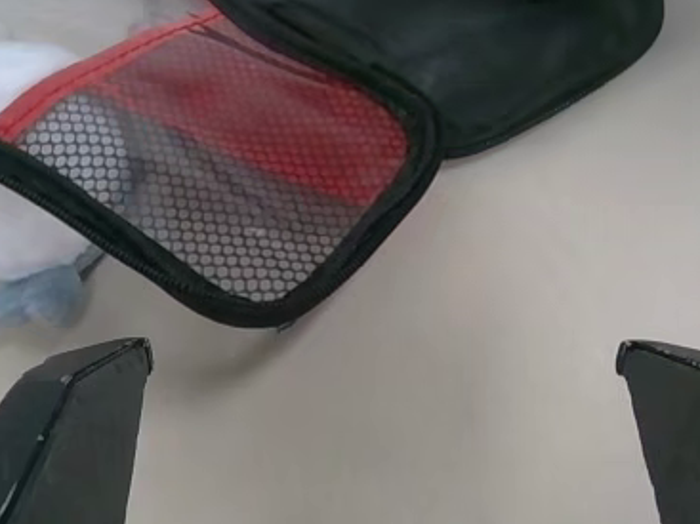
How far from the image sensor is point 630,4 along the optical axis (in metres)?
0.27

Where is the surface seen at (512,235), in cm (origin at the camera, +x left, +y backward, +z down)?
(-5.0, -23.2, -0.8)

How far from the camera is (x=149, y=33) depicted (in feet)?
0.80

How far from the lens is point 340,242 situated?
0.23 meters

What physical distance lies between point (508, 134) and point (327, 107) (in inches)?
2.40

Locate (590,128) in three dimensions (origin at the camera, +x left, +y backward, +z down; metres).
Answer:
(-0.078, -0.249, -0.043)

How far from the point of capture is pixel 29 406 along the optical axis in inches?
2.79

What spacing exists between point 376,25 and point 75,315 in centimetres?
15.4

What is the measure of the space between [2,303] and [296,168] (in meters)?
0.11

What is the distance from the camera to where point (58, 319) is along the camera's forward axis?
23.6cm

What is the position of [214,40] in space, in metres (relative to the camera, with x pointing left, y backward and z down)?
(0.046, -0.255, -0.075)

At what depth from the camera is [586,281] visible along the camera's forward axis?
8.60 inches

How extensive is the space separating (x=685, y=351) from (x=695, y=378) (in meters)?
0.01

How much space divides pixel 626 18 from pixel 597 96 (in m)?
0.03

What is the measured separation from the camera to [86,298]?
24.2 centimetres

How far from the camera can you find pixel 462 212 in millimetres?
240

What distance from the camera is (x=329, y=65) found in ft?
0.86

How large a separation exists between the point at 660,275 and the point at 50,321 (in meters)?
0.19
